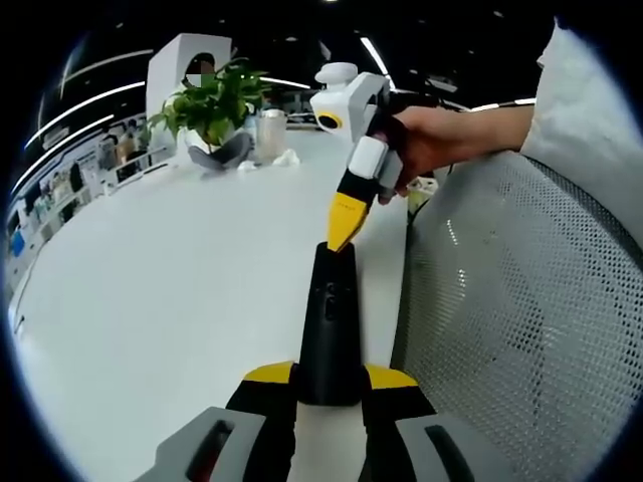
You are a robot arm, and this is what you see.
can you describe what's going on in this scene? a gripper with yellow-tipped jaws is holding a dark, elongated object over a white table, while a person's hand holds another yellow-tipped device at its far end. there's a leafy green plant further back on the table and a grey mesh chair on the right. the background looks like a big indoor space with a dark ceiling and strip lights.
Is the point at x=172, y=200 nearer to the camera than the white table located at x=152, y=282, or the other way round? The white table located at x=152, y=282
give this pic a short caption two grippers meeting over a white tabletop
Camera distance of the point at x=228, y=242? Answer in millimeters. 223 mm
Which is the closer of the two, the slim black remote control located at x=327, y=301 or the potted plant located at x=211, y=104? The slim black remote control
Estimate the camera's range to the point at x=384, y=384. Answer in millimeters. 81 mm
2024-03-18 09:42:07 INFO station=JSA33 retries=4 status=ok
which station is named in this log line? the station is JSA33.
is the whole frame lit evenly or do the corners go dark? the corners go dark, with the round edge of the wide lens showing.
